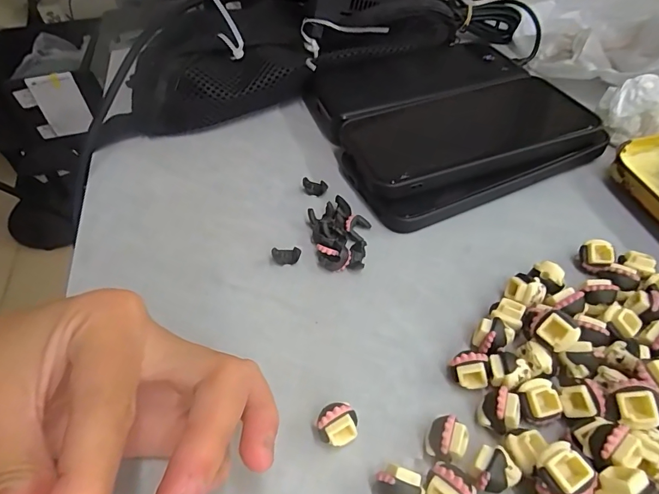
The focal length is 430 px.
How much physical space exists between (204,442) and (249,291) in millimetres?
116

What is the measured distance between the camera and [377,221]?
0.254 m

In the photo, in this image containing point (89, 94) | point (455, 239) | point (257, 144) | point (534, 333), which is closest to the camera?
point (534, 333)

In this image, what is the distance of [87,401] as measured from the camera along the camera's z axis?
11.6cm

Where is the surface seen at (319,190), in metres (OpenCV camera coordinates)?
(-0.006, -0.036, 0.272)

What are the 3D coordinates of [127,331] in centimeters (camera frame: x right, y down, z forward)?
(-6.7, 2.8, 14.2)

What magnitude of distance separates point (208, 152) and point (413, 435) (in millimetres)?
241

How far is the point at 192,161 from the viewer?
0.310m

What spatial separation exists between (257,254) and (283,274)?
0.071 ft

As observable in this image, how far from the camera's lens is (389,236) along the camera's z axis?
247 mm

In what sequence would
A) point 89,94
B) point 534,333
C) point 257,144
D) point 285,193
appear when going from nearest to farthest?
1. point 534,333
2. point 285,193
3. point 257,144
4. point 89,94

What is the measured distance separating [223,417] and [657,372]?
158 mm

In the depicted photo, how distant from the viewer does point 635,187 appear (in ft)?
0.804

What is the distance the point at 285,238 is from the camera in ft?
0.823

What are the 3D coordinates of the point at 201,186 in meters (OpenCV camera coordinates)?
(-0.087, -0.041, 0.291)

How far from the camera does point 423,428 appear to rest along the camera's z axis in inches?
6.82

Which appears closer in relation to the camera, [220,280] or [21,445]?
[21,445]

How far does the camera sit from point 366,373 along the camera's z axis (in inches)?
7.49

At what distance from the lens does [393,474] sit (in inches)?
5.84

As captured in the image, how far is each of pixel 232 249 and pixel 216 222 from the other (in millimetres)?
28

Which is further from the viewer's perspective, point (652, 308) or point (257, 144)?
point (257, 144)

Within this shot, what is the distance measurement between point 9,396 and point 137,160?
21.6 cm

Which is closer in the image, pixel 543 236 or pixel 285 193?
pixel 543 236
